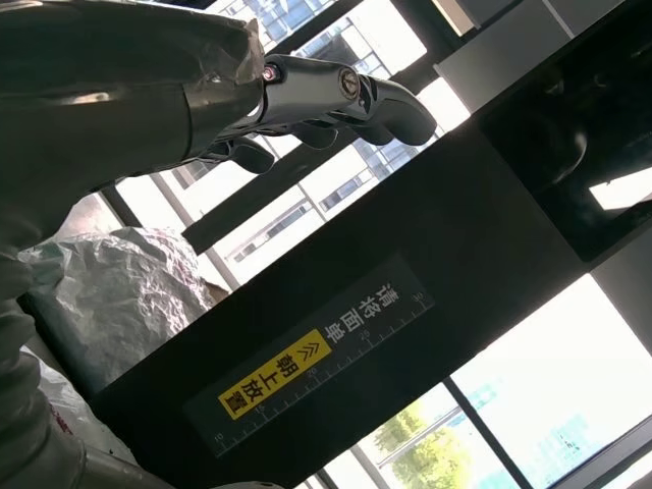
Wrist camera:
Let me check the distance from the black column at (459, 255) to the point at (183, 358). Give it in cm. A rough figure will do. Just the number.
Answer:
19
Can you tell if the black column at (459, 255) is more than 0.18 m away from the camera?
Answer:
Yes.
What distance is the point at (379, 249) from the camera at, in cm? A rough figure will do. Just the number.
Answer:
29
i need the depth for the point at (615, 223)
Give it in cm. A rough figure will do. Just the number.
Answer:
28
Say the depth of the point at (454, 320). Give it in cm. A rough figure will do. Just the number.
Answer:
28
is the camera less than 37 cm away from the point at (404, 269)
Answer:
Yes.
